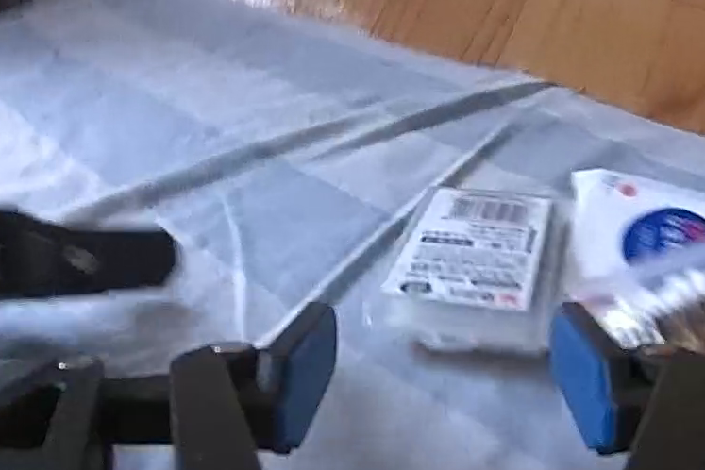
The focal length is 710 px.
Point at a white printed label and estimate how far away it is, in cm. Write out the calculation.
Pixel: (474, 247)
Edge pixels: (408, 238), (541, 256)
Apparent size = √((541 - 408)² + (256 - 238)²) = 134 px
True size ≈ 5.0 cm
Depth = focal length · true size / apparent size = 710 · 5.0 / 134 = 26.5 cm
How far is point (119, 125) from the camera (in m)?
0.38
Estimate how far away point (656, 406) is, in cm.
7.9
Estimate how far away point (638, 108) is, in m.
0.42
